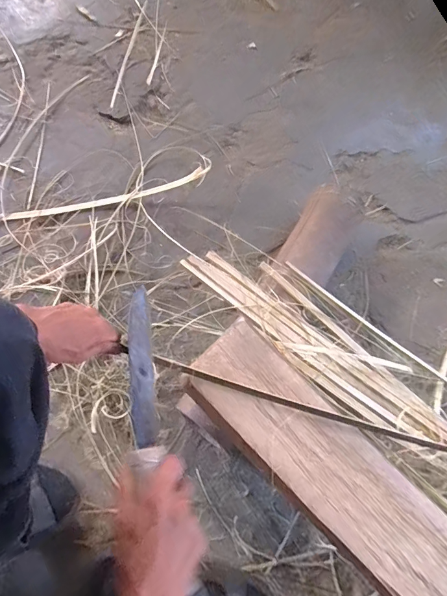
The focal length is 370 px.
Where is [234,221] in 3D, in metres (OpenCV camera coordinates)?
(0.020, -0.157, 0.733)

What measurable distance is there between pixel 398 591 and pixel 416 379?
1.025 feet

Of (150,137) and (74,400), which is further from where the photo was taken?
(150,137)

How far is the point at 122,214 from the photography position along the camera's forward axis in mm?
686

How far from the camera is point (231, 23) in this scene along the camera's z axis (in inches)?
35.28

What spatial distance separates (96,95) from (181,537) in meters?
0.84

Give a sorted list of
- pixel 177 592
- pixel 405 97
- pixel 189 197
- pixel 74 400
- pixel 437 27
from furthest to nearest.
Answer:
pixel 437 27, pixel 405 97, pixel 189 197, pixel 74 400, pixel 177 592

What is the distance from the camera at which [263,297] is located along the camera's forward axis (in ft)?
1.88

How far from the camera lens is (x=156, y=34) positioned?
0.85m

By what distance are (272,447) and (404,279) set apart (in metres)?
0.45

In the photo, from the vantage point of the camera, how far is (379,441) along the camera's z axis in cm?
56.1

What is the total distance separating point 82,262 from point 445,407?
667mm

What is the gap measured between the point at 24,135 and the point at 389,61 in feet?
3.05

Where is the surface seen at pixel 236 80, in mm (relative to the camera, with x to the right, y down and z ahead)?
(30, -533, 845)

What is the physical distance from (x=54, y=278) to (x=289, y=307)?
0.40 metres

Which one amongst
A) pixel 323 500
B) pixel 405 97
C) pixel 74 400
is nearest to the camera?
pixel 323 500

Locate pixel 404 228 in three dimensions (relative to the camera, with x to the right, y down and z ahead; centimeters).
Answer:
(36.9, -14.8, 78.3)

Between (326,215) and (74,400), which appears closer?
(74,400)

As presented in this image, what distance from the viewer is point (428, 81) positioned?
92.6 centimetres

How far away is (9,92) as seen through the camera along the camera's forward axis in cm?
73.2

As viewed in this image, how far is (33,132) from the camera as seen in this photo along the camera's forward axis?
0.71 metres

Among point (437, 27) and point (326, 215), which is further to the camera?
point (437, 27)

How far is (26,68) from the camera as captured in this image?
76.6 centimetres
